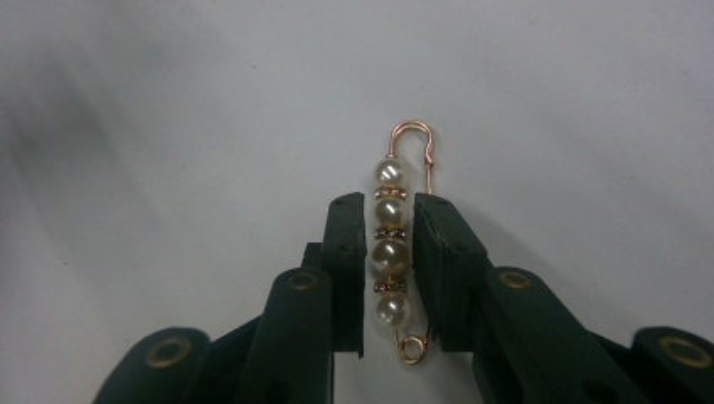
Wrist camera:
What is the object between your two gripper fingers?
A gold safety pin with pearl-like beads

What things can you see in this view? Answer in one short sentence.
I can see a beaded gold safety pin, my dark gripper fingers and a plain whitish surface.

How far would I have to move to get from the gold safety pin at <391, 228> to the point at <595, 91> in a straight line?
7.9 centimeters

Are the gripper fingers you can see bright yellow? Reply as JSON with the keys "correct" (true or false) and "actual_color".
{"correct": false, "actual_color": "dark green-black"}

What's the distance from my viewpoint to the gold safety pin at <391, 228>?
9.4 centimeters

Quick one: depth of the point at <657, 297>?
9.5 centimeters

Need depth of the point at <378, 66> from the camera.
13.6 centimeters

